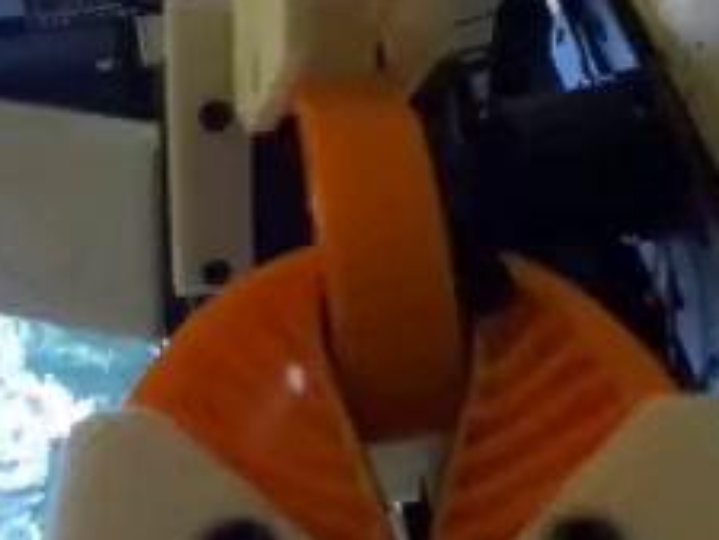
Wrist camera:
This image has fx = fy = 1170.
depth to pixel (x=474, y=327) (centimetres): 17.7
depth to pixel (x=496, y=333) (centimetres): 17.5
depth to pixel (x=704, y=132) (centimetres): 44.4
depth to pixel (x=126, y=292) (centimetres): 32.0
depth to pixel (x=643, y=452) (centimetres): 15.3
